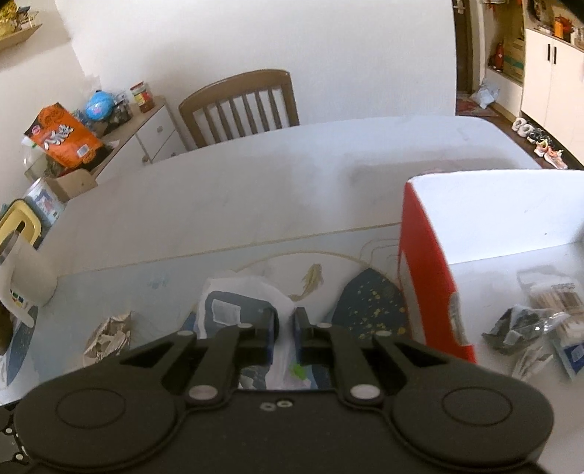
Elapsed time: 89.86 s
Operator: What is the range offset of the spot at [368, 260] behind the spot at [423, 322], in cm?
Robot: 9.7 centimeters
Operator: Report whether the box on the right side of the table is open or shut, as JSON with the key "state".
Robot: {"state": "open"}
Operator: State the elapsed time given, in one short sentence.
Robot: The elapsed time is 89.86 s.
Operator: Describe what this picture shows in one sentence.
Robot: A black gripper reaches over a table with a patterned cloth, with an open white and red box on the right, a wooden chair behind the table, and a cabinet with assorted items at the back left.
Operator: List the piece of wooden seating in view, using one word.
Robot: Chair
